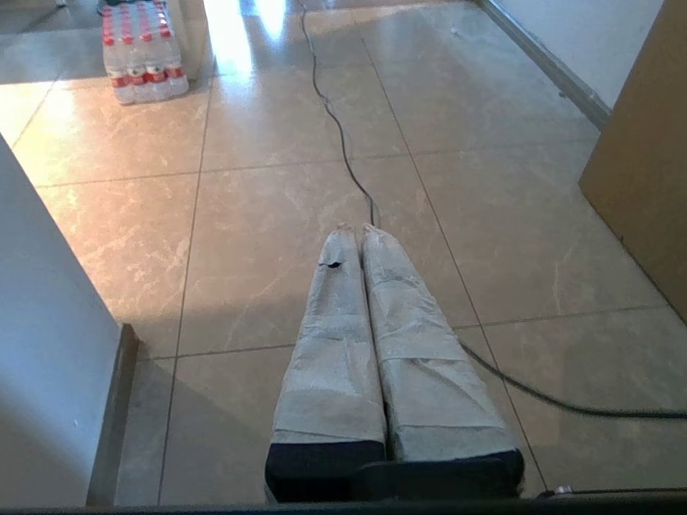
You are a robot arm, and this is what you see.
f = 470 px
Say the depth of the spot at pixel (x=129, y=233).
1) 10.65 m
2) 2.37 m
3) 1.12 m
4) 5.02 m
3)
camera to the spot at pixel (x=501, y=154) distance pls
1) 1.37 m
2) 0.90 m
1)
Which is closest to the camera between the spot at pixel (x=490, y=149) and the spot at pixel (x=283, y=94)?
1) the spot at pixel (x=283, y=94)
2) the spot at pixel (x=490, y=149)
2)
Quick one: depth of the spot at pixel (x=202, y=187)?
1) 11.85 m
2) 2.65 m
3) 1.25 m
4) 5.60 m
3)
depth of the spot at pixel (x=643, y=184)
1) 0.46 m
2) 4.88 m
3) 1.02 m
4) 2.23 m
3)
